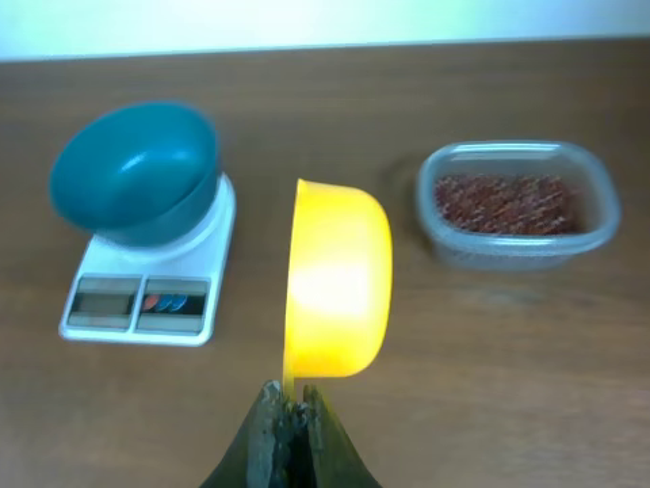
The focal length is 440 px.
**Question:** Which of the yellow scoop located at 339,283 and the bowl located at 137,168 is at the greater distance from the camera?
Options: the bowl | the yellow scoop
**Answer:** the bowl

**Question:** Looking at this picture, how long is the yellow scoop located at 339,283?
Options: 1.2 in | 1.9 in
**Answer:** 1.9 in

